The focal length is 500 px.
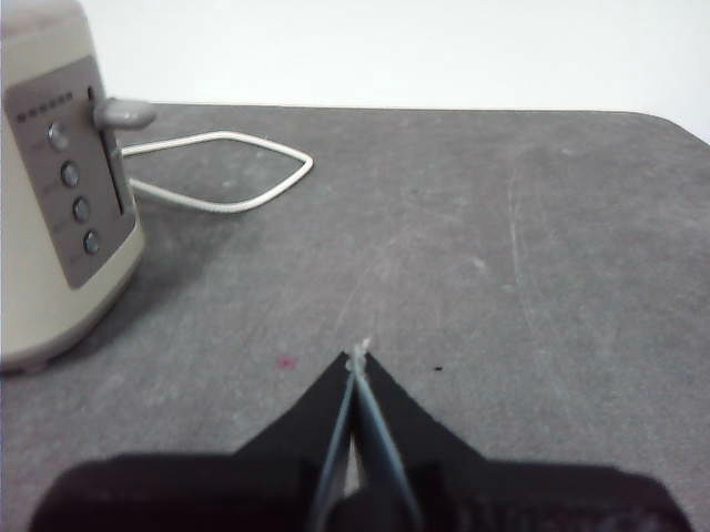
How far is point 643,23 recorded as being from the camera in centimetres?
63.4

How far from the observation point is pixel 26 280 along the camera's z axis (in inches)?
9.70

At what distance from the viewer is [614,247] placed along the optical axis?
405mm

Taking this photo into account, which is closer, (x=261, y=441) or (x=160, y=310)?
(x=261, y=441)

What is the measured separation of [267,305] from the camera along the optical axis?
336mm

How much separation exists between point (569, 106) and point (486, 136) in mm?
171

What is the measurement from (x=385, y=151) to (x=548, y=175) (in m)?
0.179

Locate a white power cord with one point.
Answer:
[226,207]

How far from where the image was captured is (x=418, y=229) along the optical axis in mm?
425

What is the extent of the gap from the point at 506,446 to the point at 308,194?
30.5 cm

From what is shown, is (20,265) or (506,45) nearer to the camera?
(20,265)

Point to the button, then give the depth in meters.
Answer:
(70, 174), 0.260 meters

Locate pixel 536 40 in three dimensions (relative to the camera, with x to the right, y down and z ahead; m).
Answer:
(0.224, -0.291, 0.653)

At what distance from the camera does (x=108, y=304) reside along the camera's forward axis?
30.5 cm

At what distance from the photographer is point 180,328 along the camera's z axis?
0.314 metres

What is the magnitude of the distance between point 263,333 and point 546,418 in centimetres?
17.0

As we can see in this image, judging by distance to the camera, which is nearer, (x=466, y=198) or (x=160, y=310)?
(x=160, y=310)

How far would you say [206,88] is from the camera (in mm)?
702

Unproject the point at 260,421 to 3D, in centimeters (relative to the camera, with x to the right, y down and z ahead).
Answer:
(-5.3, 8.1, 25.7)
